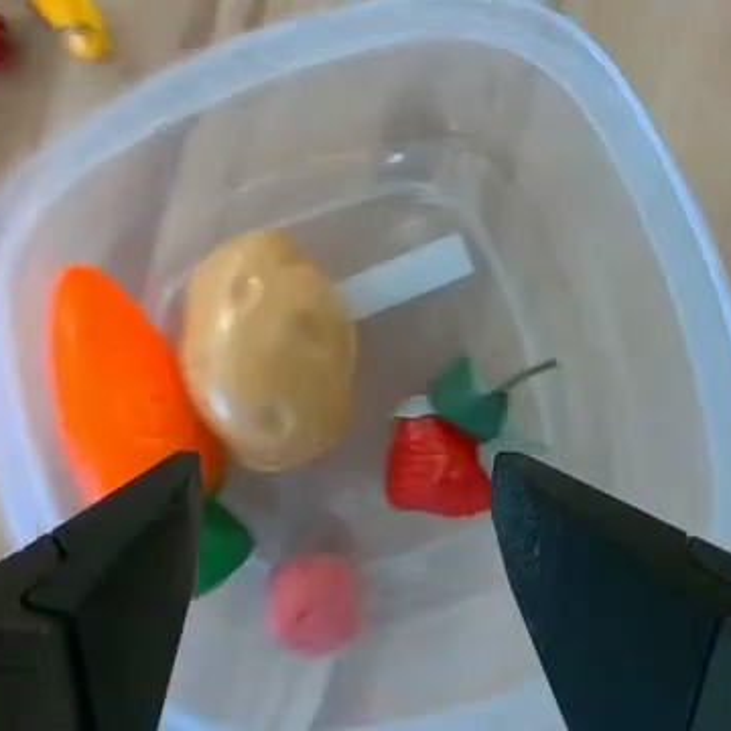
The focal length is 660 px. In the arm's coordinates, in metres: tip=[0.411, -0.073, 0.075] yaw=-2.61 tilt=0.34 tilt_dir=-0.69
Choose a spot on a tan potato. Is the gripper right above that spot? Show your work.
Tan potato: pixel (267, 354)
Spot straight below the gripper: (372, 429)
Offset right in the image ≈ -0.023 m
Offset up in the image ≈ 0.022 m
Image right, in the arm's axes = (cos(yaw), sin(yaw)) = (cos(-2.61), sin(-2.61)) = (-0.862, -0.507)
Image up, in the arm's axes = (-sin(yaw), cos(yaw)) = (0.507, -0.862)
Move = offset right × image right + offset up × image up = -0.023 × (-0.862, -0.507) + 0.022 × (0.507, -0.862) = (0.031, -0.007) m
Target = tip + move = (0.411, -0.073) + (0.031, -0.007) = (0.442, -0.080) m
Distance to move = √(0.031² + (-0.007)²) = 0.032 m
Lined up (within 0.02 m)? 0.032 ≥ 0.02, so no
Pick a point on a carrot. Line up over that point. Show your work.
Carrot: pixel (126, 417)
Spot straight below the gripper: (372, 429)
Offset right in the image ≈ -0.060 m
Offset up in the image ≈ 0.006 m
Image right, in the arm's axes = (cos(yaw), sin(yaw)) = (cos(-2.61), sin(-2.61)) = (-0.862, -0.507)
Image up, in the arm's axes = (-sin(yaw), cos(yaw)) = (0.507, -0.862)
Move = offset right × image right + offset up × image up = -0.060 × (-0.862, -0.507) + 0.006 × (0.507, -0.862) = (0.055, 0.025) m
Target = tip + move = (0.411, -0.073) + (0.055, 0.025) = (0.466, -0.048) m
Distance to move = √(0.055² + 0.025²) = 0.060 m
Lined up already (within 0.02 m)? 0.060 ≥ 0.02, so no
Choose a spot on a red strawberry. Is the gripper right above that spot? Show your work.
Red strawberry: pixel (439, 480)
Spot straight below the gripper: (372, 429)
Offset right in the image ≈ 0.017 m
Offset up in the image ≈ -0.009 m
Image right, in the arm's axes = (cos(yaw), sin(yaw)) = (cos(-2.61), sin(-2.61)) = (-0.862, -0.507)
Image up, in the arm's axes = (-sin(yaw), cos(yaw)) = (0.507, -0.862)
Move = offset right × image right + offset up × image up = 0.017 × (-0.862, -0.507) + (-0.009) × (0.507, -0.862) = (-0.019, -0.001) m
Target = tip + move = (0.411, -0.073) + (-0.019, -0.001) = (0.392, -0.074) m
Distance to move = √((-0.019)² + (-0.001)²) = 0.019 m
Lined up (within 0.02 m)? 0.019 < 0.02, so yes
